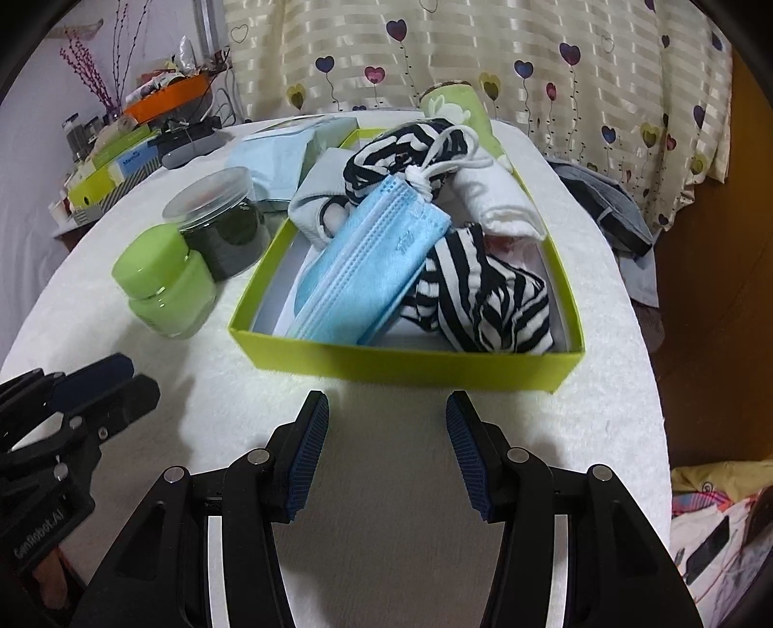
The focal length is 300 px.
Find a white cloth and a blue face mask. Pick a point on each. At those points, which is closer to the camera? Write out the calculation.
White cloth: at (323, 181), depth ≈ 15.3 cm
Blue face mask: at (361, 278), depth ≈ 12.2 cm
Comparison: 12.2 < 15.3
Closer: blue face mask
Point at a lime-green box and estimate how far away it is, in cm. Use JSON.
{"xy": [379, 365], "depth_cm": 11.8}
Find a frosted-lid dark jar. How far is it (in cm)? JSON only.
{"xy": [218, 212], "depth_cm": 15.2}
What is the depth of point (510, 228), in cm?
12.3
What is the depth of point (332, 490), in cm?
10.5
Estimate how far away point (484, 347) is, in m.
0.108
